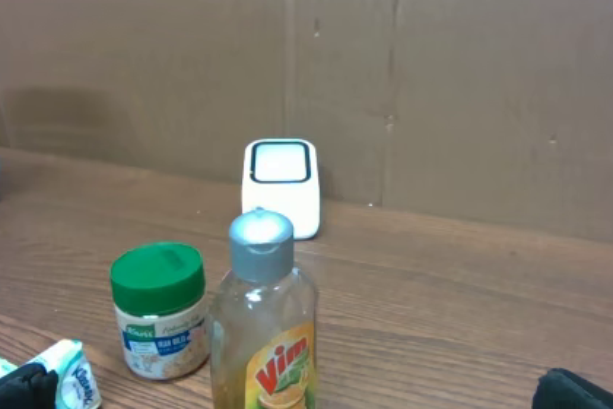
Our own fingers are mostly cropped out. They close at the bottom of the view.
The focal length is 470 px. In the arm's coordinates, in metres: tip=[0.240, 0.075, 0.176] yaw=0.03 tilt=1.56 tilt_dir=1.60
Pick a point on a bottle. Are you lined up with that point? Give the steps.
Bottle: at (263, 308)
Spot straight below the gripper: below the image
Gap right in the image ~ -0.022 m
Gap up in the image ~ 0.116 m
Image right, in the arm's axes = (cos(yaw), sin(yaw)) = (cos(0.03), sin(0.03)) = (1.000, 0.030)
Image up, in the arm's axes = (-sin(yaw), cos(yaw)) = (-0.030, 1.000)
Move = gap right * image right + gap up * image up = -0.022 * (1.000, 0.030) + 0.116 * (-0.030, 1.000) = (-0.025, 0.115) m
Goal = tip + move = (0.240, 0.075) + (-0.025, 0.115) = (0.215, 0.190) m
Length of the move = sqrt((-0.025)**2 + 0.115**2) = 0.118 m
Lined up (within 0.02 m)? 0.118 >= 0.02, so no
